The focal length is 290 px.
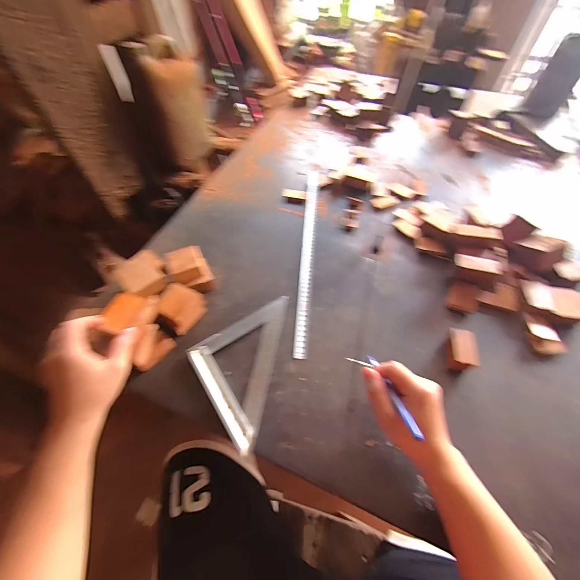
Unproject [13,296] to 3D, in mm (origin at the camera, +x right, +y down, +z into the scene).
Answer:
(-1031, 24, 1066)

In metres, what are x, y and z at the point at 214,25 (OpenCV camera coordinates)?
(-0.381, -1.338, 1.443)

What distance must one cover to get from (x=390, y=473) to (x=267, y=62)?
7.348 ft

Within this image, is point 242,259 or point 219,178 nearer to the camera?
point 242,259

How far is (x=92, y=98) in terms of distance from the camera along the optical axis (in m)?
0.62

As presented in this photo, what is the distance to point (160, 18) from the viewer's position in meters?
1.23

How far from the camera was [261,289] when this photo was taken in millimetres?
544

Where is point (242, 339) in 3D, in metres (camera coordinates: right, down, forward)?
(-0.082, 0.085, 0.490)

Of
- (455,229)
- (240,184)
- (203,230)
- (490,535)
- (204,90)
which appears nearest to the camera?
(490,535)

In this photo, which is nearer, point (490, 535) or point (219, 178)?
point (490, 535)

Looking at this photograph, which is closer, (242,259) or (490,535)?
(490,535)

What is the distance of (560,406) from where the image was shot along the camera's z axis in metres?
0.42

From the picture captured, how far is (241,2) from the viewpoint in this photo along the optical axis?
5.175 feet

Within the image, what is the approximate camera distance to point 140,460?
111.6cm

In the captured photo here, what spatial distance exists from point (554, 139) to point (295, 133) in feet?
2.70

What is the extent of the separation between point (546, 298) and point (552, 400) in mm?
168

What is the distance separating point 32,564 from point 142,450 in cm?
97.9

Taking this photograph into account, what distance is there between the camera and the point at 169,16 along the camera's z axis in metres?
1.24

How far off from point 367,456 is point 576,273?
49.7 centimetres

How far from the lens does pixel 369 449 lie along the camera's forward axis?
390 mm

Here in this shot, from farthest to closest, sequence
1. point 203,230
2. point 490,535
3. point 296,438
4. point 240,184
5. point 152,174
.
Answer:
point 152,174 > point 240,184 > point 203,230 > point 296,438 > point 490,535

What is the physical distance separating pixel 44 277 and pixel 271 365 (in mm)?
1133

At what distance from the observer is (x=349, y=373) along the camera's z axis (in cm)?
45.2
